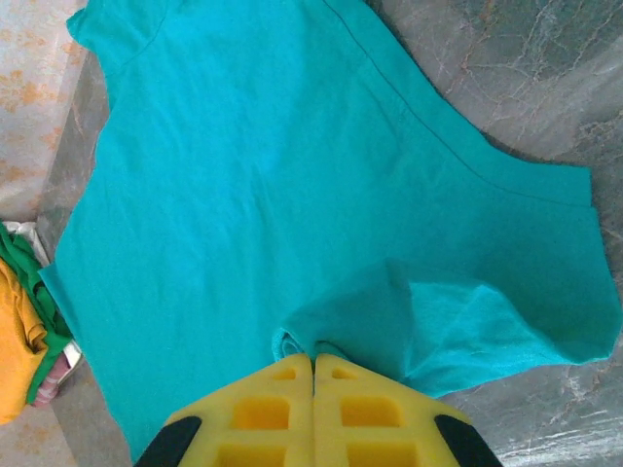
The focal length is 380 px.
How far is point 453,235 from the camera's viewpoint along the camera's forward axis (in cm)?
19.2

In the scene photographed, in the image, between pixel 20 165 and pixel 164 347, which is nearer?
pixel 164 347

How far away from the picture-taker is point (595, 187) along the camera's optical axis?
15.5cm

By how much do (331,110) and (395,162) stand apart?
50 millimetres

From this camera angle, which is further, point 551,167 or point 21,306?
point 21,306

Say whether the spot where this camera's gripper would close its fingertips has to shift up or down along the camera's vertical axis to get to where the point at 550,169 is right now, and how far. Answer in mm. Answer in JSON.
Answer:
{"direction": "up", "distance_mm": 61}

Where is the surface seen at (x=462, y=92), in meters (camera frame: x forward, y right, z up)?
(0.179, 0.070, 0.065)

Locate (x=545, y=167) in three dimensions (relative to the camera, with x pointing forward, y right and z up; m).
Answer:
(0.163, 0.099, 0.027)

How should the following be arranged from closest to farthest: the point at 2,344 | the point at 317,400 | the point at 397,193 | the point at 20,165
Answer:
the point at 317,400 → the point at 397,193 → the point at 20,165 → the point at 2,344

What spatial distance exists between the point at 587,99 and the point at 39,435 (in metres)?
0.957

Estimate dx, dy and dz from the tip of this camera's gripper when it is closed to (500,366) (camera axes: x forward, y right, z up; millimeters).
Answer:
(75, 82, -25)

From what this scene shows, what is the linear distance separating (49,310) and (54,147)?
8.92 inches

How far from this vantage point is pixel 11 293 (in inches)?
20.68

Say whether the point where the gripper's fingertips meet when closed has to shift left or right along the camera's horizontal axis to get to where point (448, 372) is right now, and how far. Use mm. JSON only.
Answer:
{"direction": "right", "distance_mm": 58}

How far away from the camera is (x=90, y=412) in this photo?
579 millimetres

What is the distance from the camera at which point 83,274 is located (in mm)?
481

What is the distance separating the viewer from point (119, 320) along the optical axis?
0.443 metres

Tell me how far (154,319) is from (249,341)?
14.1 centimetres

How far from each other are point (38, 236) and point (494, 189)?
625mm

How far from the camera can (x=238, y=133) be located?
0.268 meters

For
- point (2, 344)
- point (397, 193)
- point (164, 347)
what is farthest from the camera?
point (2, 344)

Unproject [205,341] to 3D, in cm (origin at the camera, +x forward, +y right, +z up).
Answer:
(34.3, -9.9, -10.1)

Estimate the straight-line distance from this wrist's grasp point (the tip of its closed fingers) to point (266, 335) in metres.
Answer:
0.208

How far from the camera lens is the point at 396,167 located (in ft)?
0.666

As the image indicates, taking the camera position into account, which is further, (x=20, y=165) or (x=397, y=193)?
(x=20, y=165)

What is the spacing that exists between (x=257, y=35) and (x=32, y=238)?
51.2 cm

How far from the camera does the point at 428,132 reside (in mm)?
190
